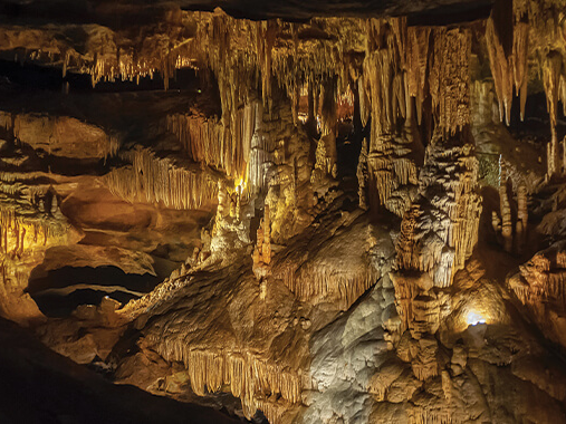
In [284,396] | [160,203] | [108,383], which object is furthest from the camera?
[160,203]

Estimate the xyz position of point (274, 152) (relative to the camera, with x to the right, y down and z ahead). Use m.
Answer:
(-0.19, -1.24, 12.73)

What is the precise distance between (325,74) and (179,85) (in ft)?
15.4

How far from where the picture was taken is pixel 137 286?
18.9m

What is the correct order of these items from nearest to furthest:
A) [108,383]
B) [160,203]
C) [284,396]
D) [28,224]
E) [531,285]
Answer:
1. [108,383]
2. [531,285]
3. [284,396]
4. [28,224]
5. [160,203]

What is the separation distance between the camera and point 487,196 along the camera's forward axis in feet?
35.0

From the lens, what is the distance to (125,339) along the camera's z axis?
40.9ft

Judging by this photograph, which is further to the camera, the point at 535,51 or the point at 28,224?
the point at 28,224

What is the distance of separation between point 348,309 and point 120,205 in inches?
336

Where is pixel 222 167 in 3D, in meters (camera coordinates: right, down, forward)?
(-1.38, -1.01, 14.13)

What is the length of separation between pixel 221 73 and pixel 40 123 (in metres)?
4.43

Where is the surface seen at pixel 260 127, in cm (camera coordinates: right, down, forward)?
(-47, -178, 1298)

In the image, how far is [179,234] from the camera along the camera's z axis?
17.1 metres

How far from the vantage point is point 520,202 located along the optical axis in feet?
31.4

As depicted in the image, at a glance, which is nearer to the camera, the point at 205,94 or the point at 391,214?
the point at 391,214

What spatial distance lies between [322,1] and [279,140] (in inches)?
180

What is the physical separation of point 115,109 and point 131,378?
6.78 m

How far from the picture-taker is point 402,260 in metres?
9.03

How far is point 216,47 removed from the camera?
11030 mm

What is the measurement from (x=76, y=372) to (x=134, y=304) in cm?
746

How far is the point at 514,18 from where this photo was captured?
8.36m

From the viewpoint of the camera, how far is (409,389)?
8.43 meters

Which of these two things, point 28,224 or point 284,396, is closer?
point 284,396
